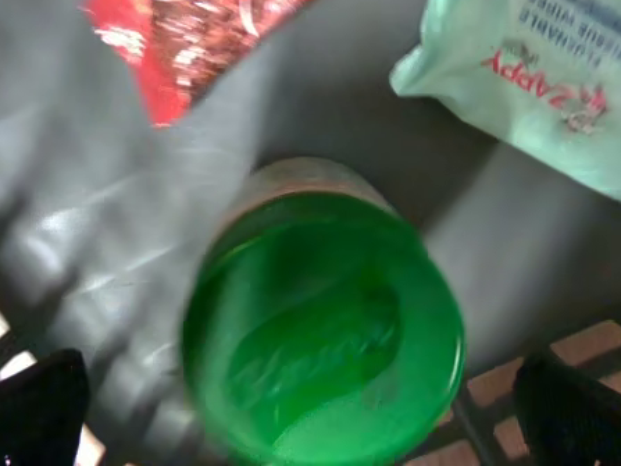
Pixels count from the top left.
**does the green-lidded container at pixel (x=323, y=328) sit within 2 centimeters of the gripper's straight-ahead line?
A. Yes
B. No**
A. Yes

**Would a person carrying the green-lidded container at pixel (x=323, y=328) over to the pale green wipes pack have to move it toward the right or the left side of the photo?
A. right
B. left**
A. right

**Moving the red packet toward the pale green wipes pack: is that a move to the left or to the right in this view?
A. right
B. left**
A. right

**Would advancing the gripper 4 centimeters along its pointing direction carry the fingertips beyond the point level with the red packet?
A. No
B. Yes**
A. No

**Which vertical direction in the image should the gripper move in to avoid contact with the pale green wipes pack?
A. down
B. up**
A. down

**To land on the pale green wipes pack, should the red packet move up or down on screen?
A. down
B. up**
A. down

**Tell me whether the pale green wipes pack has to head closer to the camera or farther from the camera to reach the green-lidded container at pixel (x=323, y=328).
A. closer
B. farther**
A. closer

